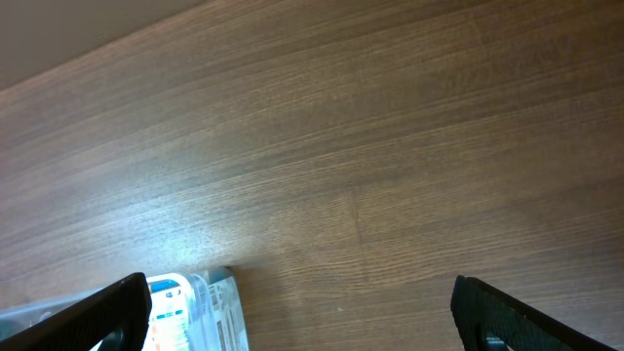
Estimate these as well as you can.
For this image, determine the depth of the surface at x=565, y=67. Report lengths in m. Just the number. 0.301
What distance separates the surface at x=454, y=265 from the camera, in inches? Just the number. 11.8
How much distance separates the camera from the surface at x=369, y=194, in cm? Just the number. 32.7
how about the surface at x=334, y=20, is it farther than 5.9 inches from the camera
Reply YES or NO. YES
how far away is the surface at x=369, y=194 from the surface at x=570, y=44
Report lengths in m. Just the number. 0.242
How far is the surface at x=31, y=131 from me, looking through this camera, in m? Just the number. 0.442
